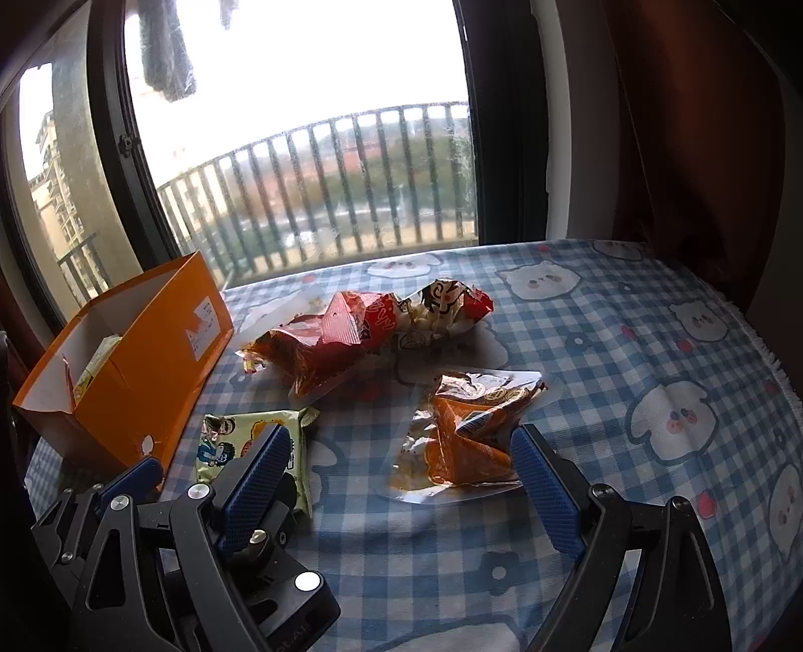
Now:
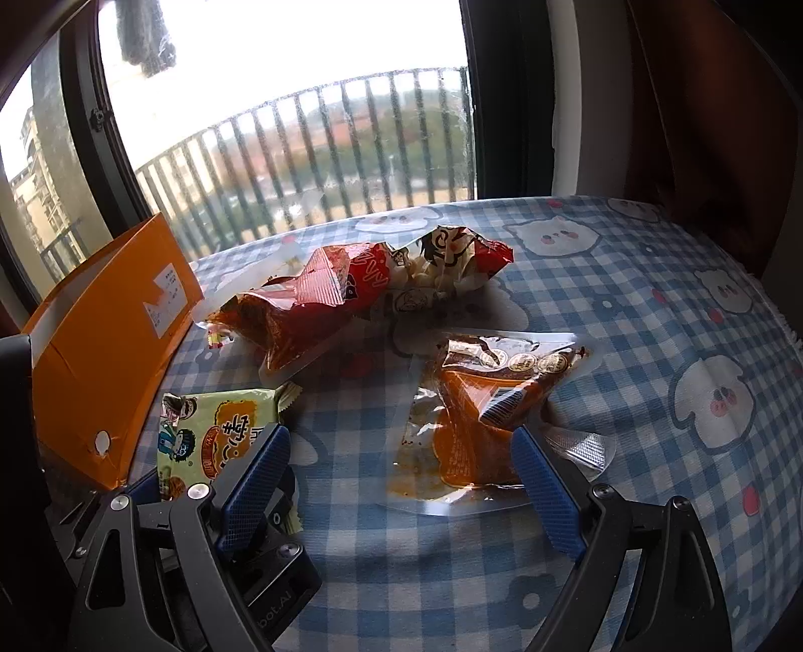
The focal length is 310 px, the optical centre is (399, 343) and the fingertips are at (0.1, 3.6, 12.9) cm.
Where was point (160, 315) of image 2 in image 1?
[199, 341]
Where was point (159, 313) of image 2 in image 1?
[198, 339]
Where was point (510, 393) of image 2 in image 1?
[480, 415]
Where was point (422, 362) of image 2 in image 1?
[421, 391]
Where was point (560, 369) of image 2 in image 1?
[523, 399]
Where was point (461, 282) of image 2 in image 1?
[453, 326]
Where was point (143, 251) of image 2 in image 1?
[185, 285]
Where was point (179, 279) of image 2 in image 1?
[215, 311]
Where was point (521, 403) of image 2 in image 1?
[488, 422]
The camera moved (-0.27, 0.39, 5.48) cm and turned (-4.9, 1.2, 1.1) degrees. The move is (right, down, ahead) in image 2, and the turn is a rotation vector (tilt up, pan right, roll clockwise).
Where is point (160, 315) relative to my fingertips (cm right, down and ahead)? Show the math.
Match in image 1: (199, 341)
Lens distortion: too large to triangulate
Estimated depth ≈ 21.9 cm
Right of the camera ≈ -21.8 cm
Down from the camera ≈ -2.6 cm
From the fingertips = (right, down, depth) − fingertips = (-21.8, -2.6, 21.9) − (0.1, 3.6, 12.9) = (-21.9, -6.2, 9.0) cm
Would the fingertips close on that exact spot? no
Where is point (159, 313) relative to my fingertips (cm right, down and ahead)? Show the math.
Match in image 1: (198, 339)
Lens distortion: too large to triangulate
Estimated depth ≈ 21.7 cm
Right of the camera ≈ -21.7 cm
Down from the camera ≈ -2.8 cm
From the fingertips = (right, down, depth) − fingertips = (-21.7, -2.8, 21.7) − (0.1, 3.6, 12.9) = (-21.8, -6.4, 8.8) cm
Would the fingertips close on that exact spot? no
